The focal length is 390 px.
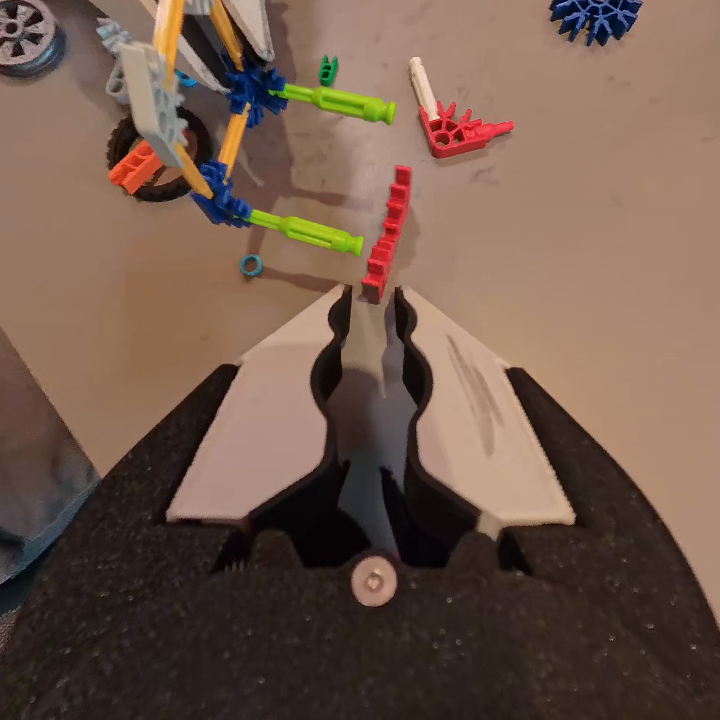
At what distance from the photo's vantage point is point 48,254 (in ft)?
0.570

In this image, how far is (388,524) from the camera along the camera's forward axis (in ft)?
0.482

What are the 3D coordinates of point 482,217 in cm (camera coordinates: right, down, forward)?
(5.2, -6.1, 15.7)

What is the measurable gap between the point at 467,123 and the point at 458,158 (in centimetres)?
1.4

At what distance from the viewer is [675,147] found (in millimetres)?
152

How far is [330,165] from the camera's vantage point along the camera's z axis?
16.7 cm

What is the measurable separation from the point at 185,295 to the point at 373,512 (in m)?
0.115

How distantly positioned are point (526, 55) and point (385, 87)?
0.215 ft

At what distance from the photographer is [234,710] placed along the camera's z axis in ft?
0.146

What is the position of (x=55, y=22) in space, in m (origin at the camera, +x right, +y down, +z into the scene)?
(-0.144, -0.162, 0.181)

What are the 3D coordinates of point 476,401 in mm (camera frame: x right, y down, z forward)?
(26, 9, 85)

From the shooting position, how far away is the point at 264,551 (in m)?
0.061

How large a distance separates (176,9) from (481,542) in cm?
11.0

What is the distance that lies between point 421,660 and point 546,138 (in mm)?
187

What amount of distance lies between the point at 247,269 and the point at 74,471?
9.34 inches

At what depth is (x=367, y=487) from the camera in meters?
0.149

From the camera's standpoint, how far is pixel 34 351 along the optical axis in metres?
0.169

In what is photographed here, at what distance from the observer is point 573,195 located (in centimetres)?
15.4
